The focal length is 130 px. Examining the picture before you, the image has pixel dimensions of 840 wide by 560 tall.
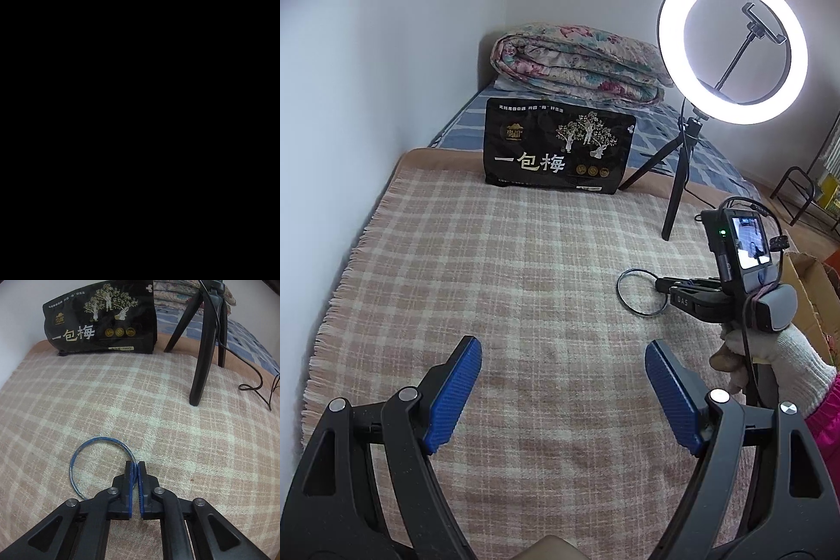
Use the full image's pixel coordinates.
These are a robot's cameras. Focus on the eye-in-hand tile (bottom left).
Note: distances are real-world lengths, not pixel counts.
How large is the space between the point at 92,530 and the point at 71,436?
116mm

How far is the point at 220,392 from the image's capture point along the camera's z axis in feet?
0.561

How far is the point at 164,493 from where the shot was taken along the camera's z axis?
0.239 ft

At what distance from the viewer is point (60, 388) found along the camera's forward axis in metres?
0.182

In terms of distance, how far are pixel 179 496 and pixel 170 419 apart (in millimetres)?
82

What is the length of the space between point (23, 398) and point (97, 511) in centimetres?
25.2

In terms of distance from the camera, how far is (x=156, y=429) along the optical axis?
0.141 meters

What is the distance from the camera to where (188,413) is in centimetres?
15.1

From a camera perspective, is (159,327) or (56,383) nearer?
(56,383)

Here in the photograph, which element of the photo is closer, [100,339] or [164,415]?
[164,415]

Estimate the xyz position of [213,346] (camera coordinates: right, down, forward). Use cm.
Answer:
(9.0, -9.0, 12.5)

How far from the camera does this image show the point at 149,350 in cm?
21.6

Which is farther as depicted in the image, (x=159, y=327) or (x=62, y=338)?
(x=159, y=327)

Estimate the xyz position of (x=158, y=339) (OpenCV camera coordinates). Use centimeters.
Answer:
(4.2, -17.9, 25.4)

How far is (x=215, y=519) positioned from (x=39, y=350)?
19.89 inches

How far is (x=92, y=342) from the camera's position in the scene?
8.29 inches

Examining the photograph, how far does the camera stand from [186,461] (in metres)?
0.121

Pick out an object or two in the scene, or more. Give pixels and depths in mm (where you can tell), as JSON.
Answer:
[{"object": "pink plaid blanket", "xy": [174, 435], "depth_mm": 136}, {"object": "black tripod", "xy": [202, 366], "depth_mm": 142}, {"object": "cable", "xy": [261, 383]}, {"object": "thin blue bangle", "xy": [80, 459]}]
